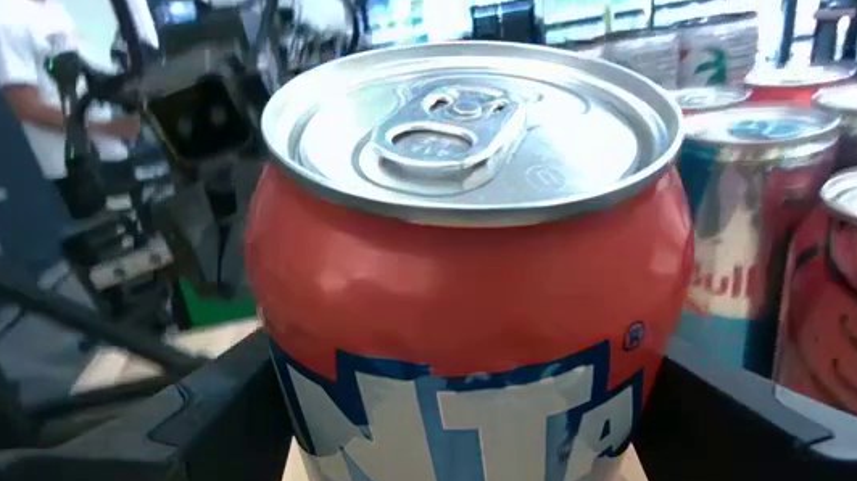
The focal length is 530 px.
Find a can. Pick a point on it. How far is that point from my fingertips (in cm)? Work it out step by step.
Where the fingertips would meet: pixel (471, 344), depth ≈ 10.9 cm
Can: pixel (471, 296), depth ≈ 5.9 cm
Forward = object depth - fingertip depth = 5.9 - 10.9 = -5.0 cm
Right of the fingertips ≈ -0.5 cm
Down from the fingertips ≈ -1.4 cm
Total distance = √(forward² + right² + down²) = √((-5.0)² + (-0.5)² + (-1.4)²) = 5.2 cm
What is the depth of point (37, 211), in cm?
242.3
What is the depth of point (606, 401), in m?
0.070
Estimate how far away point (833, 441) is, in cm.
6.0
